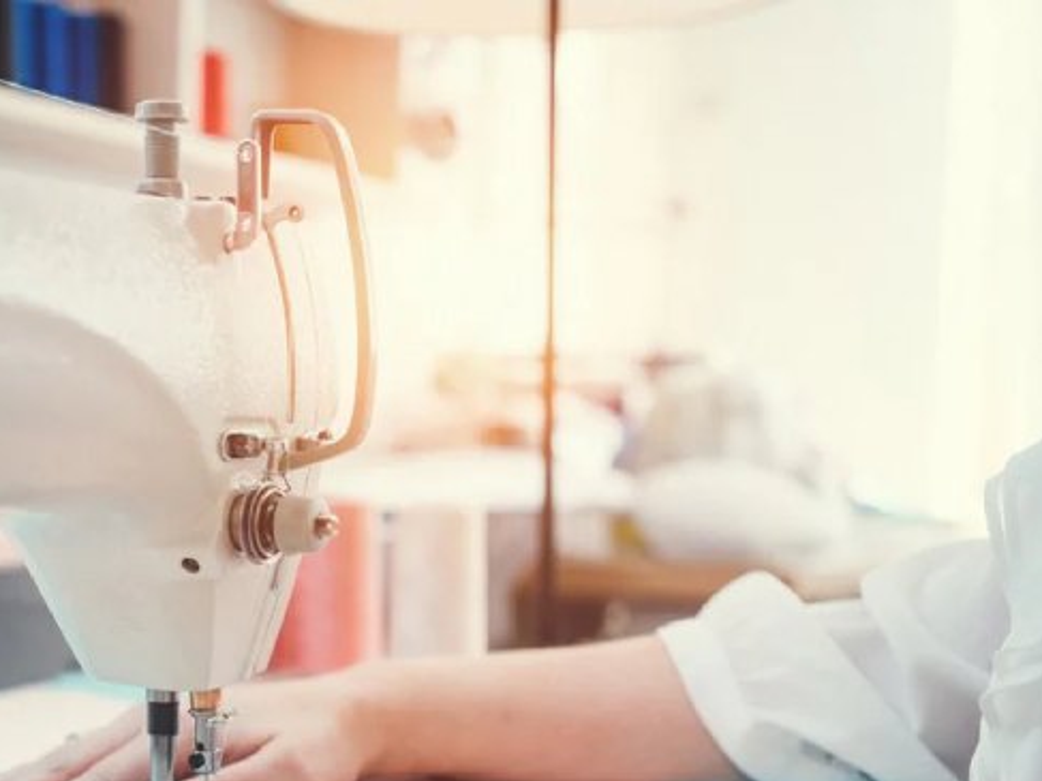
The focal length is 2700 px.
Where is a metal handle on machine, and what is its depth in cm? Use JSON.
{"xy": [358, 259], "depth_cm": 90.8}
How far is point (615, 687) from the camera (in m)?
1.098
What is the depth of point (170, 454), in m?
0.862
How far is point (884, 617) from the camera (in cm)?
106.2
